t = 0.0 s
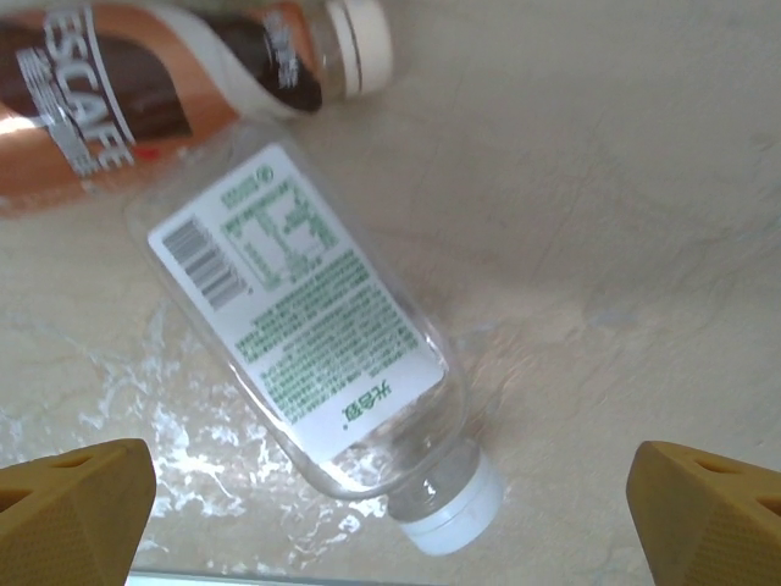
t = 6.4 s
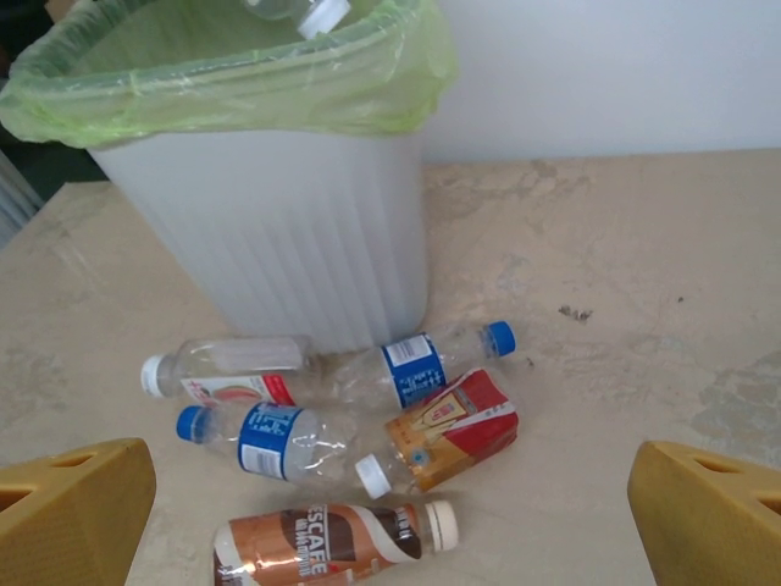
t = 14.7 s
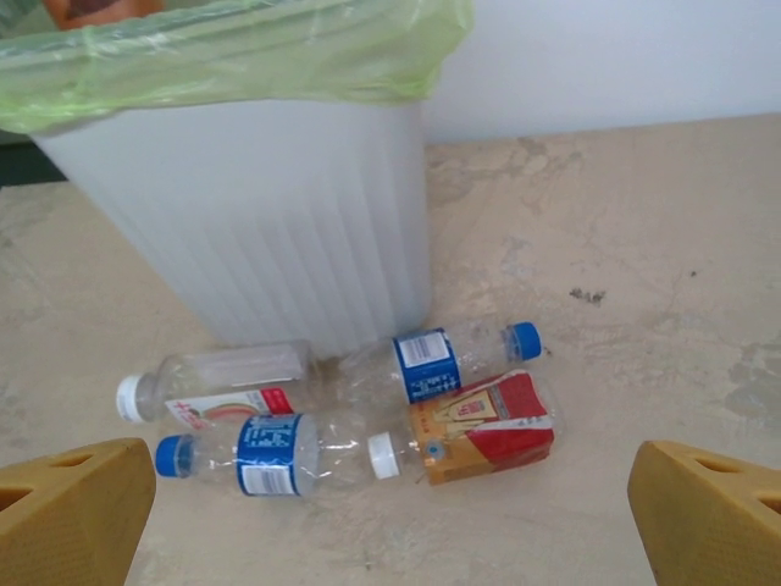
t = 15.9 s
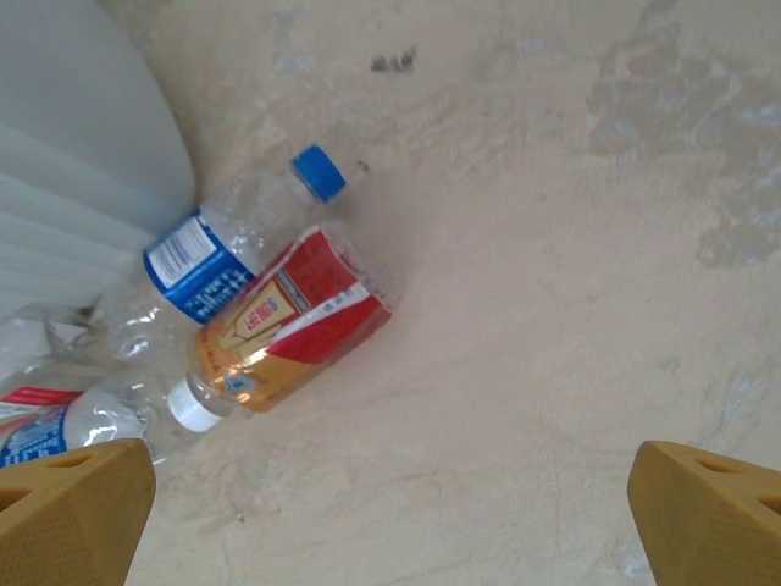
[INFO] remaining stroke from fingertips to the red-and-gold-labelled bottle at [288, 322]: 126 mm
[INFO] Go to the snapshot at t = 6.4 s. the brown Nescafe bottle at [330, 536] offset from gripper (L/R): Left: 40 mm
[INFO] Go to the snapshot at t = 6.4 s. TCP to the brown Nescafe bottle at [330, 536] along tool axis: 138 mm
